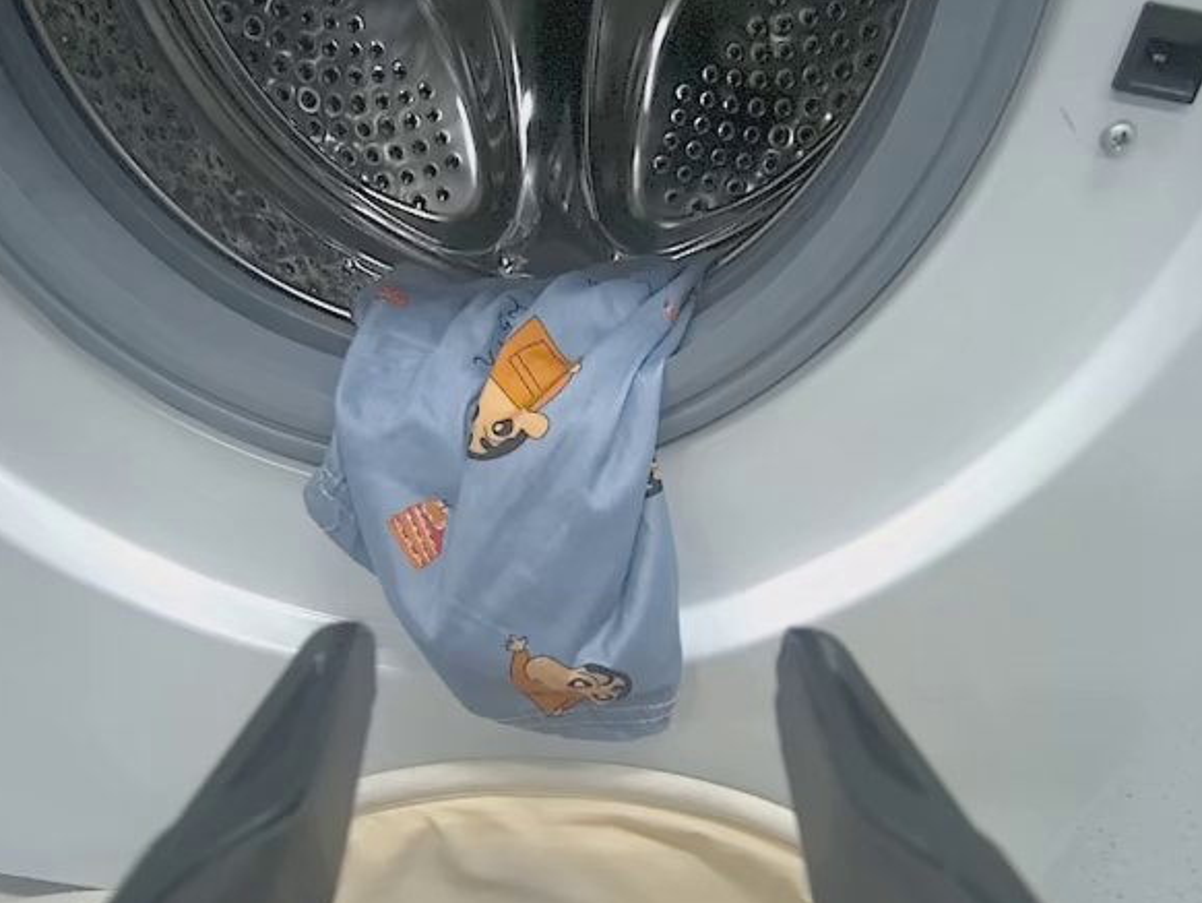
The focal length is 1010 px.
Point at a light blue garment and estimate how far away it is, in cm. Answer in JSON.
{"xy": [480, 492], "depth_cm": 32.1}
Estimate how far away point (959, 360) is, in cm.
30.9
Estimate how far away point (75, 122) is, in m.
0.341
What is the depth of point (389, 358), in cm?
34.7
